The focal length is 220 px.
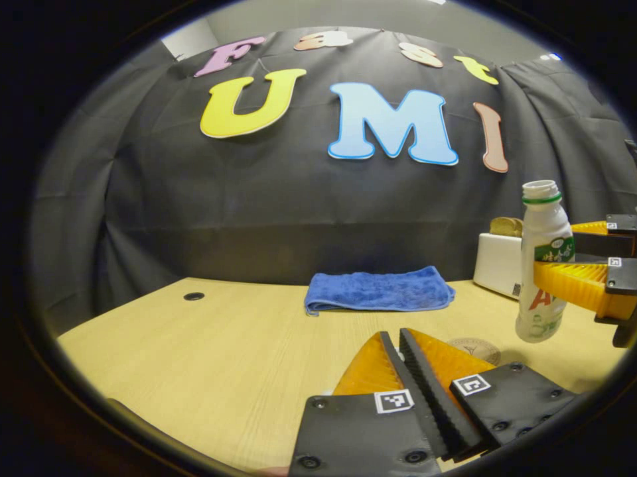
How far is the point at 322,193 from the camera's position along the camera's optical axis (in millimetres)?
562

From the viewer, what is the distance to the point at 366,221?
0.563m

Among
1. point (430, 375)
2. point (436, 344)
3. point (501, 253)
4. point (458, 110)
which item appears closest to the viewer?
point (430, 375)

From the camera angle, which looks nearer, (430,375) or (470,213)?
(430,375)

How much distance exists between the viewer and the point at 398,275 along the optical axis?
55.9cm

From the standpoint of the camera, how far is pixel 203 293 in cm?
51.2

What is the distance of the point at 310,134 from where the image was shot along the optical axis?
549 mm

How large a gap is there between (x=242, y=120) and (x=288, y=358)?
0.698 m

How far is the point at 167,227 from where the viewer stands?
56.7cm

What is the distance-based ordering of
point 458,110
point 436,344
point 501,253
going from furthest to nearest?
point 458,110 > point 501,253 > point 436,344

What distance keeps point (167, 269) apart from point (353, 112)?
0.856m

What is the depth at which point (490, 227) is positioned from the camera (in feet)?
1.421

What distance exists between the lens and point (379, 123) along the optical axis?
521 mm

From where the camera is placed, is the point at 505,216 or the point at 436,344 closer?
the point at 436,344

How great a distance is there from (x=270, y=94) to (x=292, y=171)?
34.3 cm

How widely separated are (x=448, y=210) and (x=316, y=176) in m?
0.407

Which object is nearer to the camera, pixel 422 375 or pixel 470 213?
pixel 422 375

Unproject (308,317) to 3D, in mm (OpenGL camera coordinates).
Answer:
(-24, -184, -403)

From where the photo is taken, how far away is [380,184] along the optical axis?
54.6 cm

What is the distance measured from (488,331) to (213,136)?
890 mm

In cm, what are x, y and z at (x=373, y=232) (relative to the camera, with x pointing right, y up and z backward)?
(15.1, 2.0, -56.6)

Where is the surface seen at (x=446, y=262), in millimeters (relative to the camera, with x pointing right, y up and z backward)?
(393, -83, -561)

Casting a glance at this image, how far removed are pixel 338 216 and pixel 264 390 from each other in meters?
0.488
